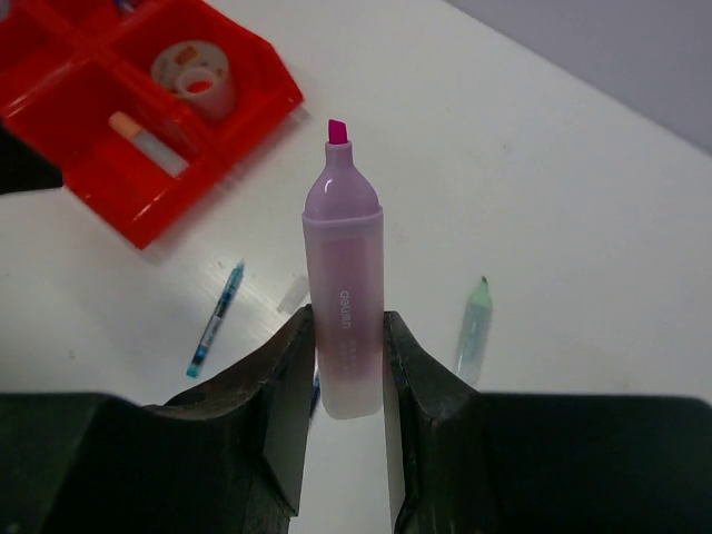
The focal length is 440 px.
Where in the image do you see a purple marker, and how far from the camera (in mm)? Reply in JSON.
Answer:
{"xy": [343, 300], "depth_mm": 138}

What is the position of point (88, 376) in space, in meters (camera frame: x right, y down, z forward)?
(-0.259, 0.105, 0.403)

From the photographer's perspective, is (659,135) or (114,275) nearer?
(114,275)

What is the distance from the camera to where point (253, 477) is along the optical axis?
68 mm

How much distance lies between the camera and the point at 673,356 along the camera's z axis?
0.41 m

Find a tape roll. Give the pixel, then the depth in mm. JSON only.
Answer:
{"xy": [194, 72], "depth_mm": 514}

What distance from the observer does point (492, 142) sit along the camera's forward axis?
50.1 cm

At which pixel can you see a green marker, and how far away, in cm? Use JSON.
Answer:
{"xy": [474, 328], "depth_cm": 40.9}

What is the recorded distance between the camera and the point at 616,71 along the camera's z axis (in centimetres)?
50.1

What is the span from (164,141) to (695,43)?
567 millimetres

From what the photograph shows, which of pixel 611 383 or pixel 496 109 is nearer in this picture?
pixel 611 383

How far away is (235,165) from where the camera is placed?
0.49m

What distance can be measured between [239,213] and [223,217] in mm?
18

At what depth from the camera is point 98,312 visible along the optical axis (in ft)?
1.40

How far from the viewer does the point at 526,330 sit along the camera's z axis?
0.42 metres

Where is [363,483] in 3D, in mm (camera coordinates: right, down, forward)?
(-2, 188, 371)

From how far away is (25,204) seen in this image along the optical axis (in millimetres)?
469

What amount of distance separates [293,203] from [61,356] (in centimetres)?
26.7

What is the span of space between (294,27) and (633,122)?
0.44 metres

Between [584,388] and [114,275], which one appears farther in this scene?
[114,275]
